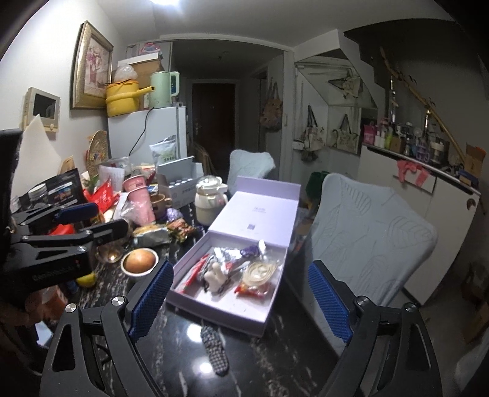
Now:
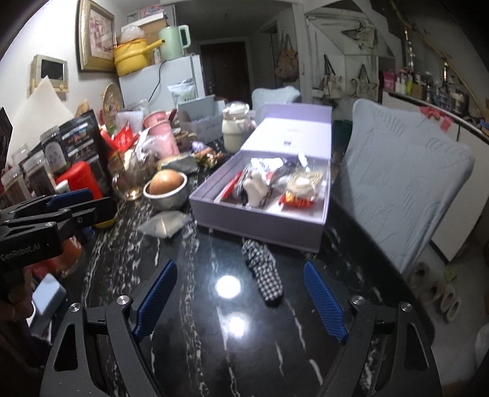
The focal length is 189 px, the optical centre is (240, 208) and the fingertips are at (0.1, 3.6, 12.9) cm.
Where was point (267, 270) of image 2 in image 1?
[216, 352]
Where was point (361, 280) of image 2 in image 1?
[295, 361]
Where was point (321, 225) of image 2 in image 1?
[262, 323]
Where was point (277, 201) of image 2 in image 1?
[234, 289]
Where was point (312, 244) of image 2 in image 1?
[257, 331]
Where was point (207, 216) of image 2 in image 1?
[173, 299]
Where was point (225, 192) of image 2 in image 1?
[190, 279]
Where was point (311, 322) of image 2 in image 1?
[248, 389]
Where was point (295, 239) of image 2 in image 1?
[243, 327]
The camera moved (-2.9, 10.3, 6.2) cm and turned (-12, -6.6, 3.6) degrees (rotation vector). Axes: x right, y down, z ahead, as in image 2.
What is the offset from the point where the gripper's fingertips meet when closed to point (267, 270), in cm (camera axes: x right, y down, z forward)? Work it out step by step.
In image 1: (216, 352)
Lens distortion: too large to triangulate
Depth by eye ≈ 22.2 cm
Right of the camera ≈ 3.3 cm
Down from the camera ≈ 7.6 cm
Offset = (right, down, depth) - fingertips = (3.3, 7.6, 22.2) - (0.1, 3.6, 12.9) = (3.2, 4.0, 9.3) cm
Between the fingers? no
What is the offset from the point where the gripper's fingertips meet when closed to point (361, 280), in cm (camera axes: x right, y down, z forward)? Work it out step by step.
In image 1: (295, 361)
Lens distortion: too large to triangulate
Depth by eye ≈ 21.0 cm
Right of the camera ≈ 16.9 cm
Down from the camera ≈ 10.1 cm
Offset = (right, down, depth) - fingertips = (16.9, 10.1, 21.0) - (0.1, 3.6, 12.9) = (16.8, 6.5, 8.1) cm
Between the fingers? no
